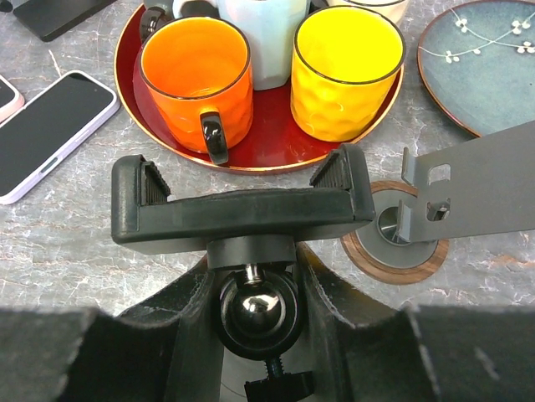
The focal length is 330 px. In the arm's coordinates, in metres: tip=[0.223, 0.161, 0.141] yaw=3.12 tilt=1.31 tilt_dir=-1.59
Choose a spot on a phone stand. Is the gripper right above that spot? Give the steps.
Phone stand: at (469, 188)
Going straight down, the gripper lands at: (268, 296)
Offset right in the image ≈ 0.126 m
Offset up in the image ≈ 0.046 m
Image right, in the arm's axes = (cos(yaw), sin(yaw)) = (cos(3.12), sin(3.12)) = (-1.000, 0.022)
Image up, in the arm's axes = (-sin(yaw), cos(yaw)) = (-0.022, -1.000)
Move = offset right × image right + offset up × image up = 0.126 × (-1.000, 0.022) + 0.046 × (-0.022, -1.000) = (-0.127, -0.043) m
Target = tip + move = (0.223, 0.161) + (-0.127, -0.043) = (0.096, 0.118) m
Distance to move = √((-0.127)² + (-0.043)²) = 0.134 m
Lined up (within 0.02 m)? 0.134 ≥ 0.02, so no
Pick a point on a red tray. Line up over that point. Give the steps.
Red tray: at (276, 146)
Going straight down, the gripper lands at: (268, 296)
Offset right in the image ≈ 0.010 m
Offset up in the image ≈ 0.138 m
Image right, in the arm's axes = (cos(yaw), sin(yaw)) = (cos(3.12), sin(3.12)) = (-1.000, 0.022)
Image up, in the arm's axes = (-sin(yaw), cos(yaw)) = (-0.022, -1.000)
Move = offset right × image right + offset up × image up = 0.010 × (-1.000, 0.022) + 0.138 × (-0.022, -1.000) = (-0.013, -0.138) m
Target = tip + move = (0.223, 0.161) + (-0.013, -0.138) = (0.210, 0.023) m
Distance to move = √((-0.013)² + (-0.138)²) = 0.139 m
Lined up already (within 0.02 m)? 0.139 ≥ 0.02, so no
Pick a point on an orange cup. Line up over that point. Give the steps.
Orange cup: at (196, 59)
Going straight down, the gripper lands at: (268, 296)
Offset right in the image ≈ -0.062 m
Offset up in the image ≈ 0.203 m
Image right, in the arm's axes = (cos(yaw), sin(yaw)) = (cos(3.12), sin(3.12)) = (-1.000, 0.022)
Image up, in the arm's axes = (-sin(yaw), cos(yaw)) = (-0.022, -1.000)
Move = offset right × image right + offset up × image up = -0.062 × (-1.000, 0.022) + 0.203 × (-0.022, -1.000) = (0.058, -0.204) m
Target = tip + move = (0.223, 0.161) + (0.058, -0.204) = (0.281, -0.043) m
Distance to move = √(0.058² + (-0.204)²) = 0.212 m
Lined up already (within 0.02 m)? 0.212 ≥ 0.02, so no
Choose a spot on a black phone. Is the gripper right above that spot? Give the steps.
Black phone: at (48, 18)
Going straight down, the gripper lands at: (268, 296)
Offset right in the image ≈ -0.260 m
Offset up in the image ≈ 0.323 m
Image right, in the arm's axes = (cos(yaw), sin(yaw)) = (cos(3.12), sin(3.12)) = (-1.000, 0.022)
Image up, in the arm's axes = (-sin(yaw), cos(yaw)) = (-0.022, -1.000)
Move = offset right × image right + offset up × image up = -0.260 × (-1.000, 0.022) + 0.323 × (-0.022, -1.000) = (0.253, -0.329) m
Target = tip + move = (0.223, 0.161) + (0.253, -0.329) = (0.476, -0.168) m
Distance to move = √(0.253² + (-0.329)²) = 0.415 m
Lined up (within 0.02 m)? 0.415 ≥ 0.02, so no
